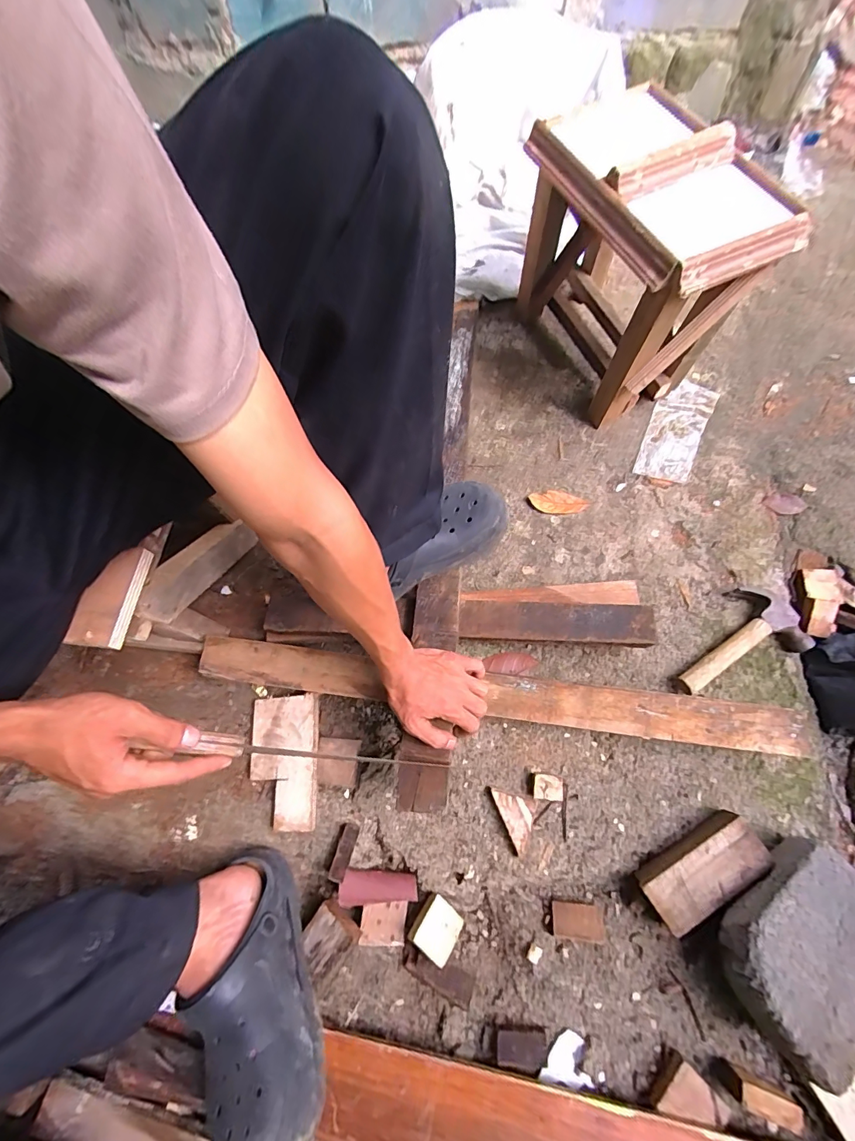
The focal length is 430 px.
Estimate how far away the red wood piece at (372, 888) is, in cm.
56.2
